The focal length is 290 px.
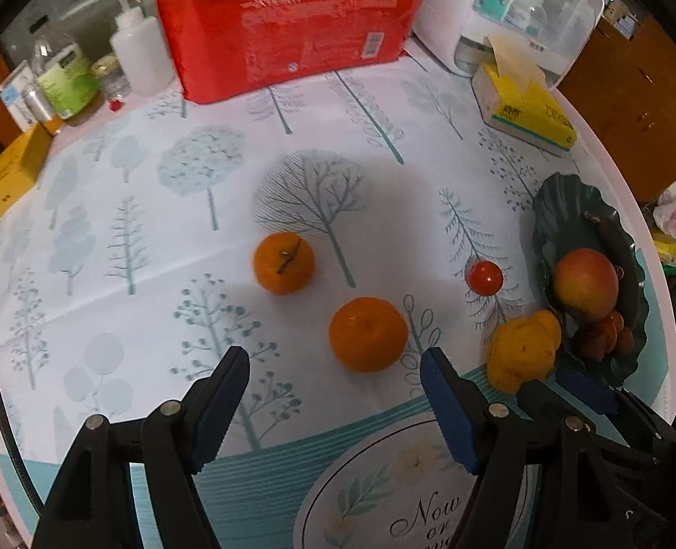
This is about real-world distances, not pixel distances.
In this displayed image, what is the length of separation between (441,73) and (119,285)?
450 mm

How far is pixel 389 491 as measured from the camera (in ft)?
0.508

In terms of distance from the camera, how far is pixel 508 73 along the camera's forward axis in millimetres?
230

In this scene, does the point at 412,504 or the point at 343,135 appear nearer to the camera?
the point at 412,504

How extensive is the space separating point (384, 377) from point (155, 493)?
0.160 metres

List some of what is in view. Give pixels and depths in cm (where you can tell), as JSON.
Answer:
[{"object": "big yellow fruit", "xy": [521, 351], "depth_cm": 15.2}, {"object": "cherry tomato", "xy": [483, 278], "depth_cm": 18.9}, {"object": "red package", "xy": [286, 32]}, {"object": "dark green wavy plate", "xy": [560, 195], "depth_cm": 23.6}, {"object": "yellow tissue box", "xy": [525, 102], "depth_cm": 23.3}]

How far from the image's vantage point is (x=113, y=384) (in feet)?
0.510

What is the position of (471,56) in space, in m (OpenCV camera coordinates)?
(0.185, -0.301, 0.276)

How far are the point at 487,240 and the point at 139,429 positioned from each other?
26.3 centimetres

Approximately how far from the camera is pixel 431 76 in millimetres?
302

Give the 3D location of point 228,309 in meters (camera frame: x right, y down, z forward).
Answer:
(-0.075, 0.024, 0.185)

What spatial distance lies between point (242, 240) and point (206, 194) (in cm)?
5.6

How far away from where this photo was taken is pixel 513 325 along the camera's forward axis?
6.57 inches

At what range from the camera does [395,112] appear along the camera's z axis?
0.866ft

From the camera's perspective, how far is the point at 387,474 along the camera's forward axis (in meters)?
0.159

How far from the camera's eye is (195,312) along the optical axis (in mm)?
182

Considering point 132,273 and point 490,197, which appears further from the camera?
point 490,197

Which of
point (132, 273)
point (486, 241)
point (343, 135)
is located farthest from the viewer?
point (343, 135)
